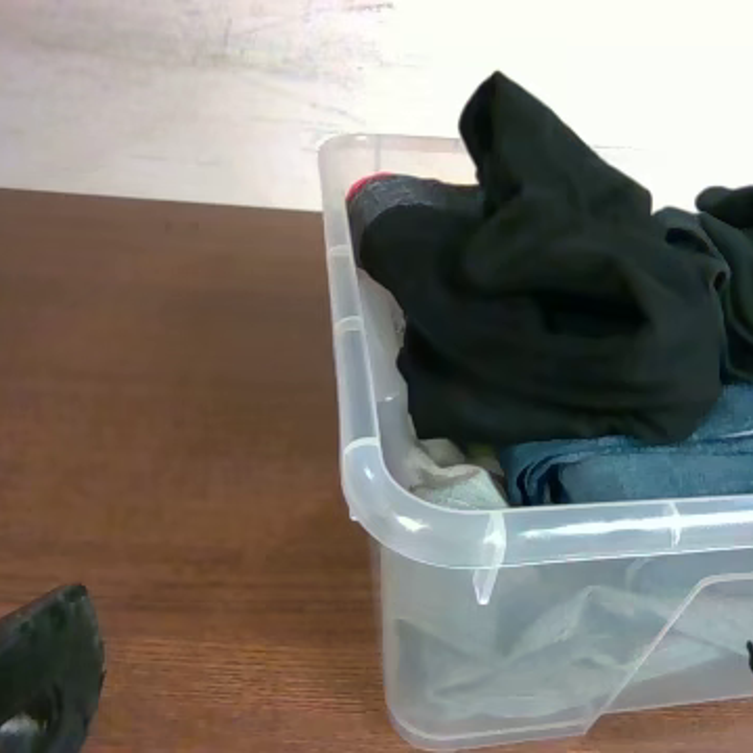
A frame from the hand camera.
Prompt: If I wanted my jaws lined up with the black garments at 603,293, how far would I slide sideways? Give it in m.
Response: right: 0.055

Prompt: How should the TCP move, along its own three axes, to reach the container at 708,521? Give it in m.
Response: right: 0.064, down: 0.028, forward: 0.057

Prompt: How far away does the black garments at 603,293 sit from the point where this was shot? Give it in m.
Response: 0.222

